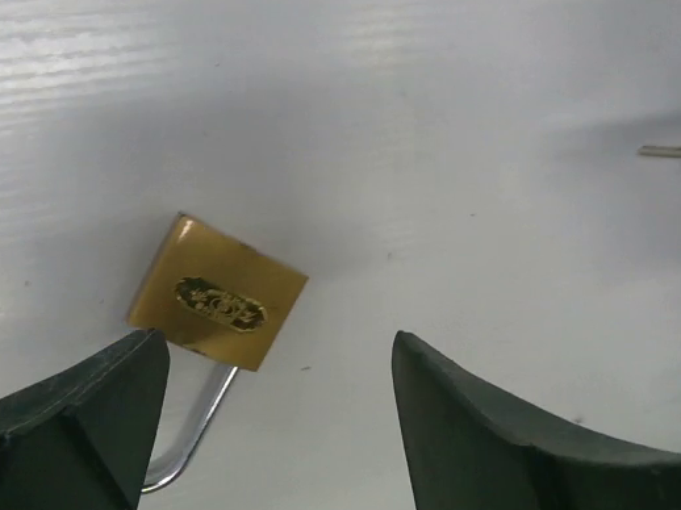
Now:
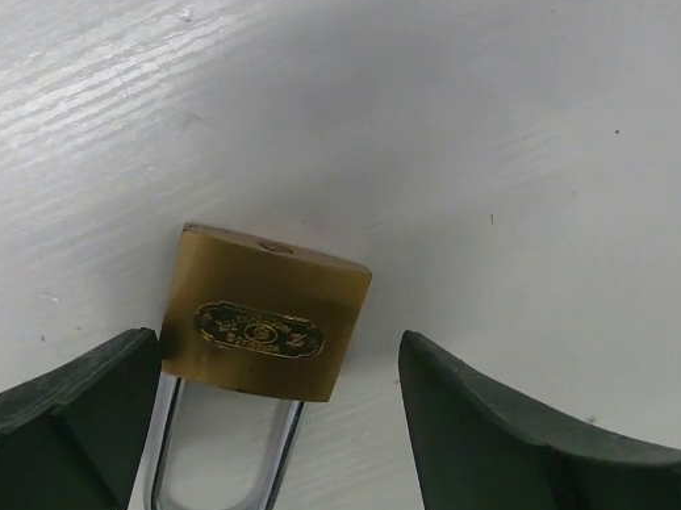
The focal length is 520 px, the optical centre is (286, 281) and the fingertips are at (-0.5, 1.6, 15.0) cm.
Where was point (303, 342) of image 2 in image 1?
[251, 319]
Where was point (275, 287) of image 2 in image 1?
[241, 273]
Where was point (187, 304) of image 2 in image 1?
[170, 273]
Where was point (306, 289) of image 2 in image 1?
[262, 279]
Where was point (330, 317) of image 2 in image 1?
[274, 303]
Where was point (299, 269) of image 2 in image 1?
[261, 263]
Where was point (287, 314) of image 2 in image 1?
[245, 295]
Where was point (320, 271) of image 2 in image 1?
[275, 267]
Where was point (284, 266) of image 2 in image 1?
[251, 258]
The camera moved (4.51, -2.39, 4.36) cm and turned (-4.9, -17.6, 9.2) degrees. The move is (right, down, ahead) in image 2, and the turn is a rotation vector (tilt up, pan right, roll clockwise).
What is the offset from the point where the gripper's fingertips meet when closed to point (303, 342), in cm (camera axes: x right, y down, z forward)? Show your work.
In image 1: (251, 319)
Lens distortion: small
With the camera's turn undone = (251, 319) rotated by (4.9, 17.6, -9.2) degrees = (416, 267)
Disparity in x = 416 - 303 = 113 px
Pixels from centre = 416 - 286 = 130 px
Depth = (focal length * move right - pixels from centre * move ahead) / disparity = (520 * 4.51 - 130 * 4.36) / 113 = (2345.2 - 566.8) / 113 = 1778.4 / 113 = 15.7 cm
Right of the camera = (x - centre x) * depth / focal length = (303 - 286) * 15.7 / 520 = 0.5 cm
Down from the camera = (y - centre y) * depth / focal length = (342 - 281) * 15.7 / 520 = 1.8 cm
Offset = (right, down, depth) - fingertips = (0.5, 1.8, 15.7) - (-0.5, 1.6, 15.0) = (1.0, 0.2, 0.7) cm
Between the fingers? yes
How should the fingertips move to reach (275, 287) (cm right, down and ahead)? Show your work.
In image 1: (241, 273)
Lens distortion: small
With the camera's turn undone = (241, 273) rotated by (4.9, 17.6, -9.2) degrees = (398, 222)
Disparity in x = 398 - 275 = 123 px
Pixels from centre = 398 - 286 = 112 px
Depth = (focal length * move right - pixels from centre * move ahead) / disparity = (520 * 4.51 - 112 * 4.36) / 123 = (2345.2 - 488.32) / 123 = 1856.88 / 123 = 15.1 cm
Right of the camera = (x - centre x) * depth / focal length = (275 - 286) * 15.1 / 520 = -0.3 cm
Down from the camera = (y - centre y) * depth / focal length = (287 - 281) * 15.1 / 520 = 0.2 cm
Offset = (right, down, depth) - fingertips = (-0.3, 0.2, 15.1) - (-0.5, 1.6, 15.0) = (0.2, -1.4, 0.1) cm
Between the fingers? maybe
